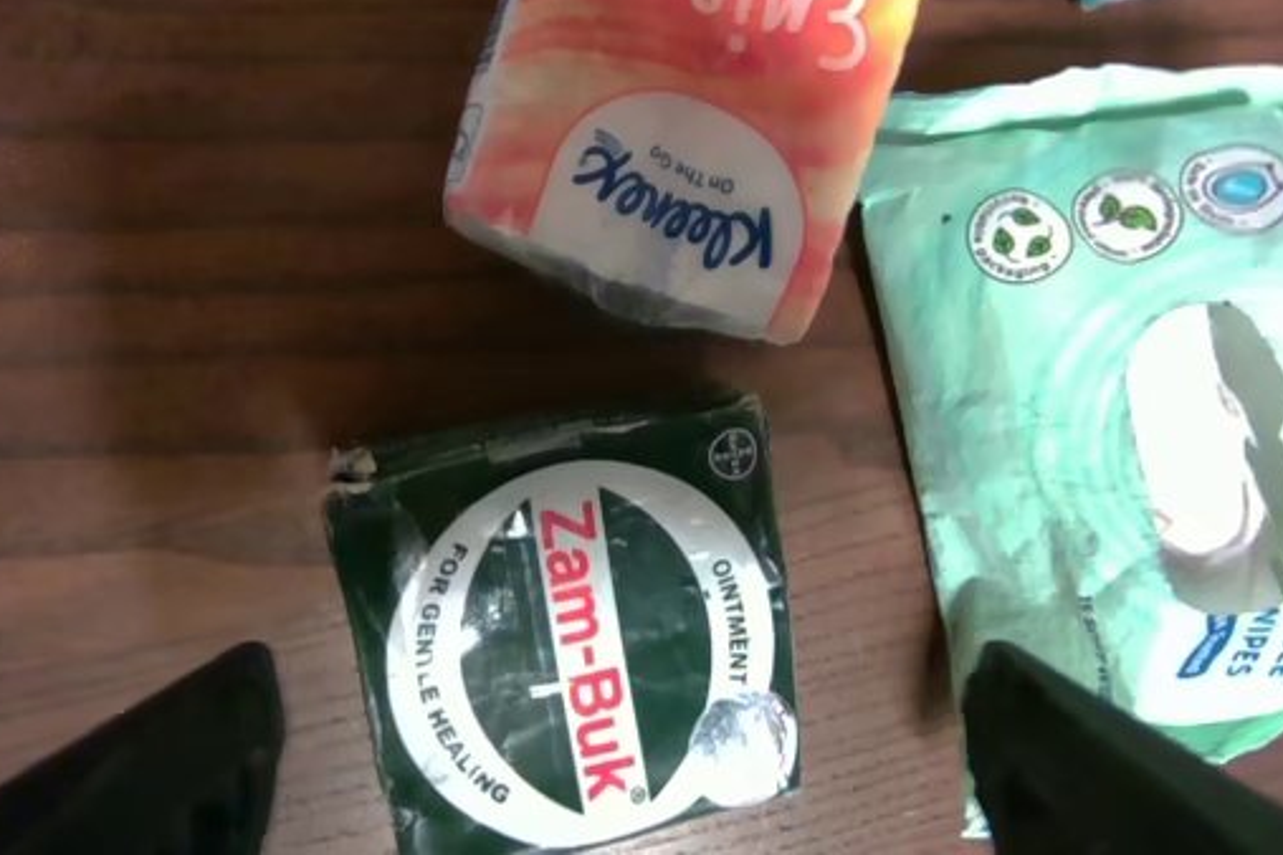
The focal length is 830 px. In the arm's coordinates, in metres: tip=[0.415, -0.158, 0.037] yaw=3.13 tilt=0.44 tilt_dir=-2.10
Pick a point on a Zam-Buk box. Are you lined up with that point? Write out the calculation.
Zam-Buk box: pixel (557, 628)
Spot straight below the gripper: (578, 632)
Offset right in the image ≈ -0.003 m
Offset up in the image ≈ 0.001 m
Image right, in the arm's axes = (cos(yaw), sin(yaw)) = (cos(3.13), sin(3.13)) = (-1.000, 0.012)
Image up, in the arm's axes = (-sin(yaw), cos(yaw)) = (-0.012, -1.000)
Move = offset right · image right + offset up · image up = -0.003 · (-1.000, 0.012) + 0.001 · (-0.012, -1.000) = (0.003, -0.001) m
Target = tip + move = (0.415, -0.158) + (0.003, -0.001) = (0.418, -0.159) m
Distance to move = √(0.003² + (-0.001)²) = 0.003 m
Lined up (within 0.02 m)? 0.003 < 0.02, so yes
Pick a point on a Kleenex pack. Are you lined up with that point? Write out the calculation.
Kleenex pack: pixel (684, 120)
Spot straight below the gripper: (578, 632)
Offset right in the image ≈ 0.011 m
Offset up in the image ≈ 0.068 m
Image right, in the arm's axes = (cos(yaw), sin(yaw)) = (cos(3.13), sin(3.13)) = (-1.000, 0.012)
Image up, in the arm's axes = (-sin(yaw), cos(yaw)) = (-0.012, -1.000)
Move = offset right · image right + offset up · image up = 0.011 · (-1.000, 0.012) + 0.068 · (-0.012, -1.000) = (-0.012, -0.068) m
Target = tip + move = (0.415, -0.158) + (-0.012, -0.068) = (0.403, -0.226) m
Distance to move = √((-0.012)² + (-0.068)²) = 0.069 m
Lined up (within 0.02 m)? 0.069 ≥ 0.02, so no
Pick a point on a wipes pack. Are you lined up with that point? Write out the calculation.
Wipes pack: pixel (1140, 426)
Spot straight below the gripper: (578, 632)
Offset right in the image ≈ 0.076 m
Offset up in the image ≈ 0.029 m
Image right, in the arm's axes = (cos(yaw), sin(yaw)) = (cos(3.13), sin(3.13)) = (-1.000, 0.012)
Image up, in the arm's axes = (-sin(yaw), cos(yaw)) = (-0.012, -1.000)
Move = offset right · image right + offset up · image up = 0.076 · (-1.000, 0.012) + 0.029 · (-0.012, -1.000) = (-0.076, -0.028) m
Target = tip + move = (0.415, -0.158) + (-0.076, -0.028) = (0.339, -0.186) m
Distance to move = √((-0.076)² + (-0.028)²) = 0.081 m
Lined up (within 0.02 m)? 0.081 ≥ 0.02, so no
